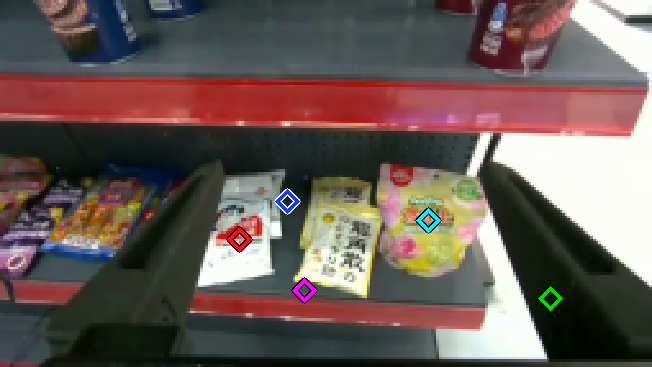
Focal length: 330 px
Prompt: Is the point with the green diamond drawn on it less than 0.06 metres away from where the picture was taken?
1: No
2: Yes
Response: 1: No

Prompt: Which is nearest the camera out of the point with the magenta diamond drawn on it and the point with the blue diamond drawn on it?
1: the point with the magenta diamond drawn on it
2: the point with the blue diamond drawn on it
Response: 1: the point with the magenta diamond drawn on it

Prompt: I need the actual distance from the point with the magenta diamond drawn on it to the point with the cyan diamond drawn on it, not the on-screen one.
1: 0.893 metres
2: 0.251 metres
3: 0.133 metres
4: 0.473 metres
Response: 2: 0.251 metres

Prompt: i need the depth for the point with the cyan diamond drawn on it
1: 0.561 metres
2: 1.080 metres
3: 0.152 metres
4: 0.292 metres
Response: 1: 0.561 metres

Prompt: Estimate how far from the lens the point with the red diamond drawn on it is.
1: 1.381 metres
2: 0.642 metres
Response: 2: 0.642 metres

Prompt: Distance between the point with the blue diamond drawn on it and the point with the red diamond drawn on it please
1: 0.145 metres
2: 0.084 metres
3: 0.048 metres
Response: 1: 0.145 metres

